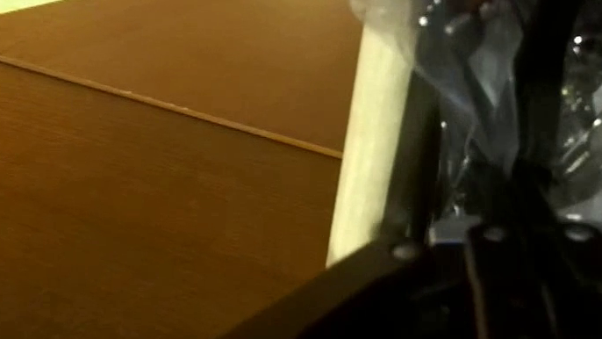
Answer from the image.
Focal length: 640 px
Q: in the picture how much farther away the point at (10, 34) is than the point at (411, 115)
A: 36.3 cm
Q: in the picture how much farther away the point at (216, 306) is than the ziploc bag at (468, 35)
A: 13.7 cm
Q: in the picture how much farther away the point at (119, 60) is than the point at (118, 335)
A: 24.1 cm
Q: in the picture how much farther away the point at (158, 314) is than the point at (347, 180)
A: 10.7 cm
